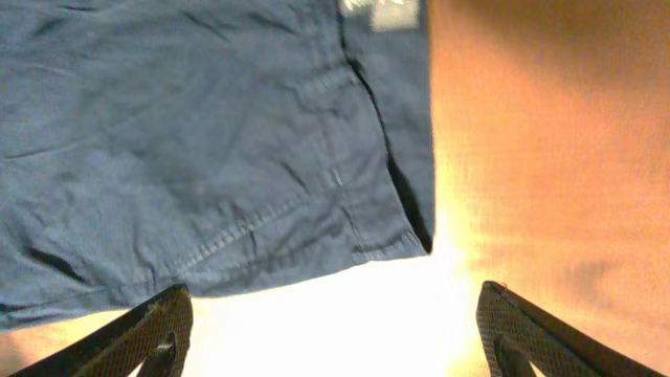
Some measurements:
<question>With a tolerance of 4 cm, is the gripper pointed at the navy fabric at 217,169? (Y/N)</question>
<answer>N</answer>
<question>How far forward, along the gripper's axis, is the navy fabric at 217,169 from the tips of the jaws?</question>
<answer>About 18.5 cm</answer>
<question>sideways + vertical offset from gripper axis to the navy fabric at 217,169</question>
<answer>9.5 cm left; 3.0 cm down</answer>
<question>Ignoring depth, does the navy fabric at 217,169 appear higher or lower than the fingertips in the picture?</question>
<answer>Higher</answer>
